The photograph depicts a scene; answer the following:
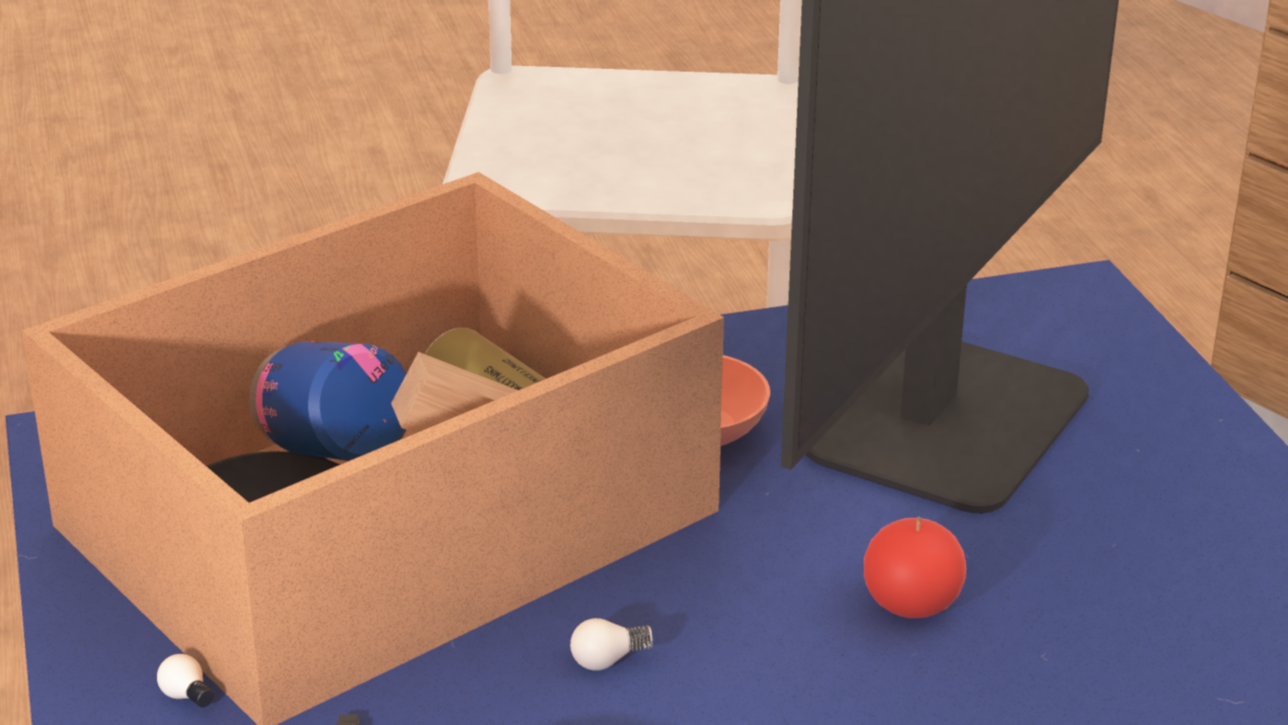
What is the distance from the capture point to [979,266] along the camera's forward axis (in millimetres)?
1767

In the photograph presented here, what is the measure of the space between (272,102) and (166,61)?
283mm

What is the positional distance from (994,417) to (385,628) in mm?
552

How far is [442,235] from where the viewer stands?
1.804m

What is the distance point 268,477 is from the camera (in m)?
1.704

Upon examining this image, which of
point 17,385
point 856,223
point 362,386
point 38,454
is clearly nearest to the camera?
point 856,223

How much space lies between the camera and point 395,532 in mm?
1496

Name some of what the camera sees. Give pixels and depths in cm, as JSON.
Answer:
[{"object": "monitor", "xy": [917, 220], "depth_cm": 161.5}]

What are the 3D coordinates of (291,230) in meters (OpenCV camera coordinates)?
(-0.560, -0.209, 3.577)

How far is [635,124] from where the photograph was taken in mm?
2849

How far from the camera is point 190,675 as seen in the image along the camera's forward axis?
150.4 cm

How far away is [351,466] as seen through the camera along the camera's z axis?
4.781 ft

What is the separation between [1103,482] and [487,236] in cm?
52.5

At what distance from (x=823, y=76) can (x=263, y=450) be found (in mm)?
608

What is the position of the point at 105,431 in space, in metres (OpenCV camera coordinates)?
(-0.368, 0.047, 1.539)

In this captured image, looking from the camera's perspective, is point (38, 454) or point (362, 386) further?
point (38, 454)

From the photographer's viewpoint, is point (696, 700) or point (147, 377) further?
point (147, 377)

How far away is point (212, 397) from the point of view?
1.720m
